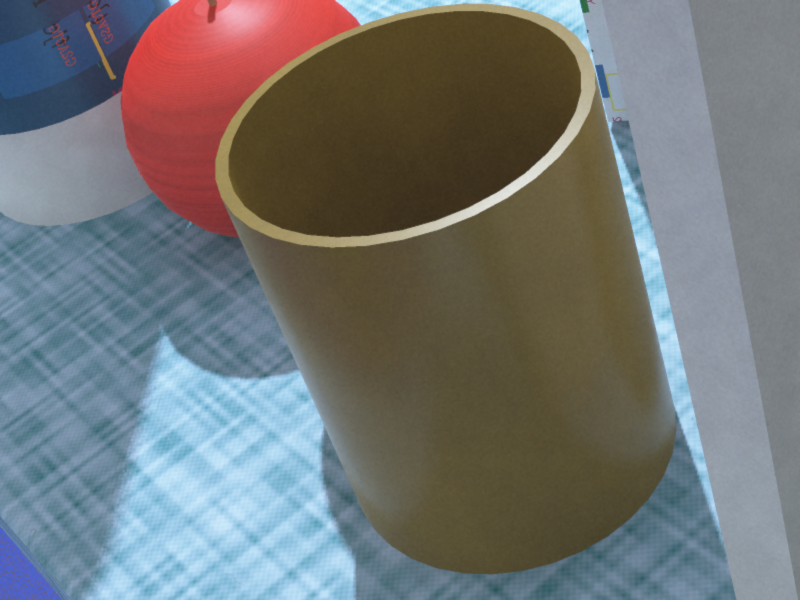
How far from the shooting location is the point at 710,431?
29.6 cm

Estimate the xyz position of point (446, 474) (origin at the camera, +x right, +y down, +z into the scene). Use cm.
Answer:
(1.1, 4.0, 35.4)

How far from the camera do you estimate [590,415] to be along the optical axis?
0.352 meters

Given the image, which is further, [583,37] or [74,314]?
[583,37]

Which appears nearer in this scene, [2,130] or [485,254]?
[485,254]

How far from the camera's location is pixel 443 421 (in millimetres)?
342

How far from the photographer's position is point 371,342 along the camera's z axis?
1.079ft

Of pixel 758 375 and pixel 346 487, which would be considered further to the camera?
pixel 346 487

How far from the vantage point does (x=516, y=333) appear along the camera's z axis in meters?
0.328

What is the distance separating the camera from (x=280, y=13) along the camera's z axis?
45.9cm

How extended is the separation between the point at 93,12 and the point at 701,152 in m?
0.302

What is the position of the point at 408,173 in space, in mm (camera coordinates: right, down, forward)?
(2, -32, 398)

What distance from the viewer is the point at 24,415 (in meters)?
0.471

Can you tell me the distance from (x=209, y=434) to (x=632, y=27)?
0.238 meters

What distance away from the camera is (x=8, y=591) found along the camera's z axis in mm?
1749

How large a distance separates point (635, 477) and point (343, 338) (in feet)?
0.285

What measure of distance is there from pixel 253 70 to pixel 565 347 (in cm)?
15.6
